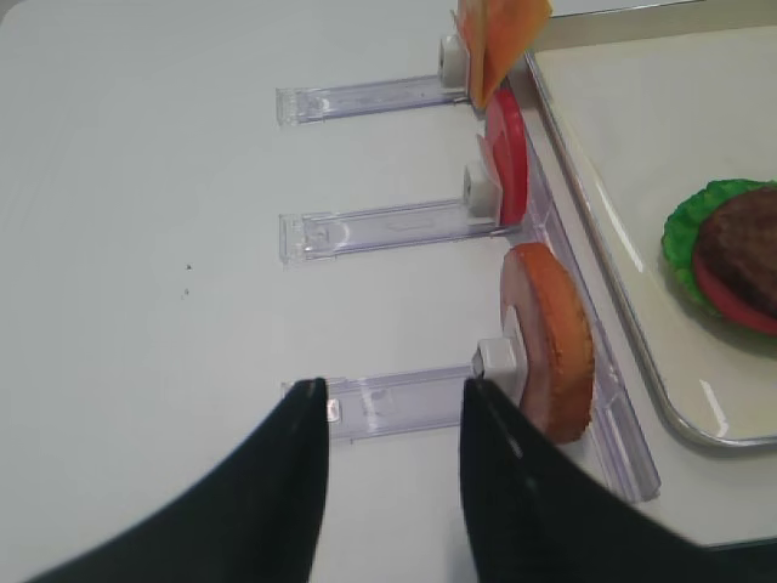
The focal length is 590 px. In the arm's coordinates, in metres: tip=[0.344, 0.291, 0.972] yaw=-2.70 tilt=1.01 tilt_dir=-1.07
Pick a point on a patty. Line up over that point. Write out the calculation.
Patty: pixel (737, 236)
Going straight down, the gripper lands at: (431, 574)
Error right in the picture ≈ 0.179 m
Error up in the picture ≈ 0.158 m
Picture right, in the arm's axes = (cos(yaw), sin(yaw)) = (cos(-2.70), sin(-2.70)) = (-0.904, -0.427)
Picture up, in the arm's axes = (-sin(yaw), cos(yaw)) = (0.427, -0.904)
Move = error right × picture right + error up × picture up = 0.179 × (-0.904, -0.427) + 0.158 × (0.427, -0.904) = (-0.094, -0.219) m
Target = tip + move = (0.344, 0.291) + (-0.094, -0.219) = (0.250, 0.072) m
Distance to move = √((-0.094)² + (-0.219)²) = 0.238 m
Lined up already (within 0.02 m)? 0.238 ≥ 0.02, so no
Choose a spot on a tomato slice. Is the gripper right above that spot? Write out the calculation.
Tomato slice: pixel (719, 294)
Going straight down, the gripper lands at: (431, 574)
Error right in the picture ≈ 0.164 m
Error up in the picture ≈ 0.128 m
Picture right, in the arm's axes = (cos(yaw), sin(yaw)) = (cos(-2.70), sin(-2.70)) = (-0.904, -0.427)
Picture up, in the arm's axes = (-sin(yaw), cos(yaw)) = (0.427, -0.904)
Move = error right × picture right + error up × picture up = 0.164 × (-0.904, -0.427) + 0.128 × (0.427, -0.904) = (-0.094, -0.186) m
Target = tip + move = (0.344, 0.291) + (-0.094, -0.186) = (0.250, 0.105) m
Distance to move = √((-0.094)² + (-0.186)²) = 0.208 m
Lined up (within 0.02 m)? 0.208 ≥ 0.02, so no
